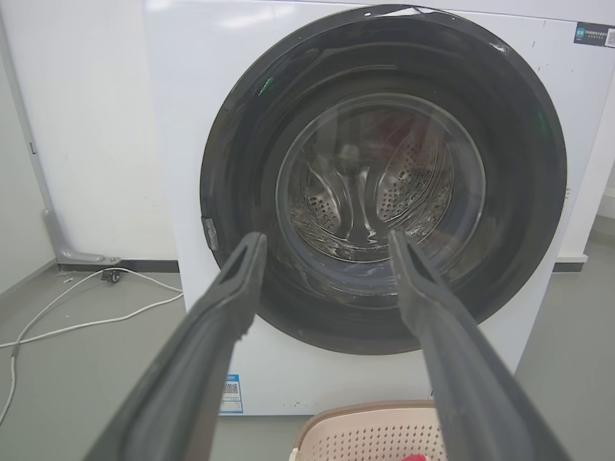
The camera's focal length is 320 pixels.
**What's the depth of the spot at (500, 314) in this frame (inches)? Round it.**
21

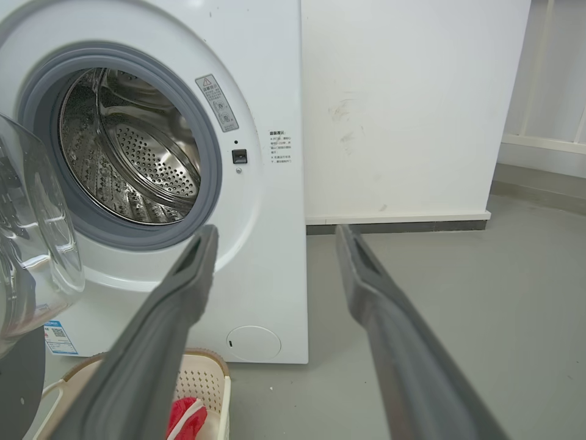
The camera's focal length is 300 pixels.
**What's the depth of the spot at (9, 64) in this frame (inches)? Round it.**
16

